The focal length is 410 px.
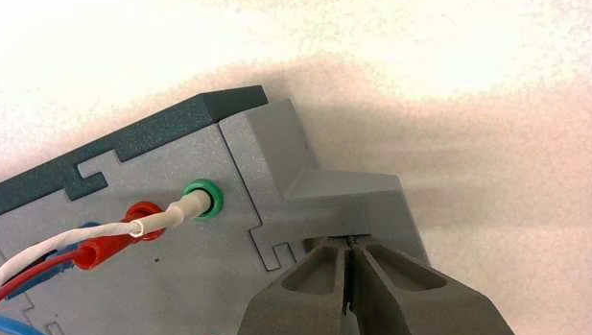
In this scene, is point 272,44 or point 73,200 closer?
point 73,200

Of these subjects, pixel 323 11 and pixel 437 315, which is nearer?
pixel 437 315

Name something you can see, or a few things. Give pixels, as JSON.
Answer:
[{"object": "grey handle", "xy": [342, 202]}, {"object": "white-plugged green socket", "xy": [203, 198]}]

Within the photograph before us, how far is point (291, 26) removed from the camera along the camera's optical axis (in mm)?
202

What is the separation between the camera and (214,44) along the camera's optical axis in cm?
21.0

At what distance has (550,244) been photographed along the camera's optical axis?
20.4cm

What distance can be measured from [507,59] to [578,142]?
5.5 cm

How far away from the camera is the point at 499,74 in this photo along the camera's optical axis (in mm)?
190

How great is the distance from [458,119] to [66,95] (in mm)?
208

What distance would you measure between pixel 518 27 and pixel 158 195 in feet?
0.571

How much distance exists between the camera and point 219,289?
0.491 ft

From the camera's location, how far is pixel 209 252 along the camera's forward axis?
0.148 meters

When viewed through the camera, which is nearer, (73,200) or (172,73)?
(73,200)

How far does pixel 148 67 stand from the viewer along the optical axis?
219mm

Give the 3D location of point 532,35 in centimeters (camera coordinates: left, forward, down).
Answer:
(-11.1, 18.3, -6.2)

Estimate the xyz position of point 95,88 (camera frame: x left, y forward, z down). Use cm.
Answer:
(10.7, 22.7, -4.2)

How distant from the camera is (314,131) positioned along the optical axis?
0.695 ft

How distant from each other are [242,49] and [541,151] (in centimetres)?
15.8
